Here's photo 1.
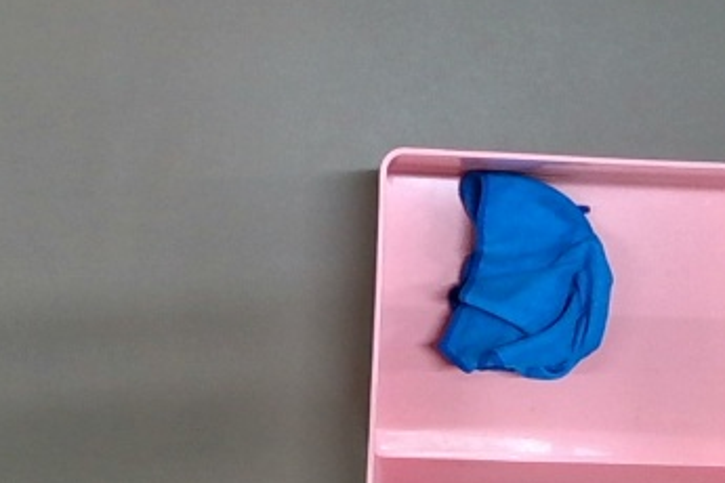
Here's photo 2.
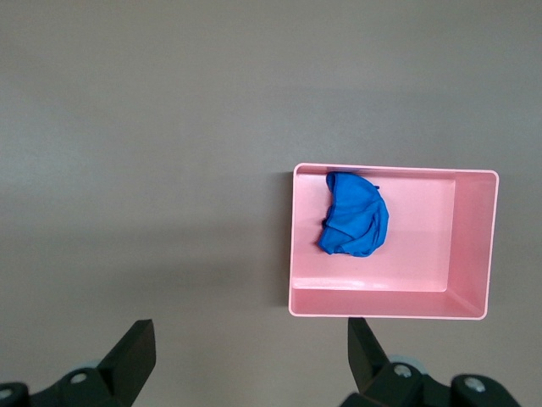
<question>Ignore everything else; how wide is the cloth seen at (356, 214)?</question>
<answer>4.3 inches.</answer>
